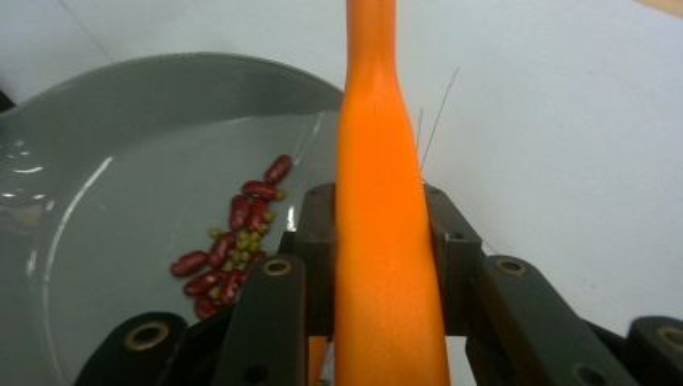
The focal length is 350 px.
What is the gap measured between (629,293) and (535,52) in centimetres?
15.2

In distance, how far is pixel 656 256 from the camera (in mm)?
147

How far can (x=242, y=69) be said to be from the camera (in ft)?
0.59

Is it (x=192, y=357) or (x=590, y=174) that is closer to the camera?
(x=192, y=357)

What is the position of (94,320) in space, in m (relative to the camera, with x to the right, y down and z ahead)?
(-0.099, 0.052, 0.139)

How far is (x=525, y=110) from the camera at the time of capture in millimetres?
193

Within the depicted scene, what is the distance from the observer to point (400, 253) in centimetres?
7.9

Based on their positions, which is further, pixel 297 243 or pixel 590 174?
pixel 590 174

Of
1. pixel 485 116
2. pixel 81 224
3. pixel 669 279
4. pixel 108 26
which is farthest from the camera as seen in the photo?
pixel 108 26

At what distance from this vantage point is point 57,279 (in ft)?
0.49

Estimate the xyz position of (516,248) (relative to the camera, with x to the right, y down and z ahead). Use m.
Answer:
(0.076, 0.024, 0.151)

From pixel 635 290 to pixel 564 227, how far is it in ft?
0.11

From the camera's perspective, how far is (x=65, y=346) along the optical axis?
135 millimetres

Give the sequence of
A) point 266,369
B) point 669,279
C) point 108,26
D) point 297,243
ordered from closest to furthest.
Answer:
point 266,369 < point 297,243 < point 669,279 < point 108,26

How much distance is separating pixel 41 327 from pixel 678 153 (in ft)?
0.99

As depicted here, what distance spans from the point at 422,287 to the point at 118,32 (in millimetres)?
272

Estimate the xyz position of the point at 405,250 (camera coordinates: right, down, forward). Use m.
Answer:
(0.015, 0.013, 0.079)

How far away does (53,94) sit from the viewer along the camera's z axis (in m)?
0.15

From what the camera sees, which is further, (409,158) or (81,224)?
(81,224)

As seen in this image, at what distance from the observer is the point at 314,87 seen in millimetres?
187

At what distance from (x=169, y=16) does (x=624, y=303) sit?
0.31 metres

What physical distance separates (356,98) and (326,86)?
0.256ft

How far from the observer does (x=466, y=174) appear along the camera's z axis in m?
0.17
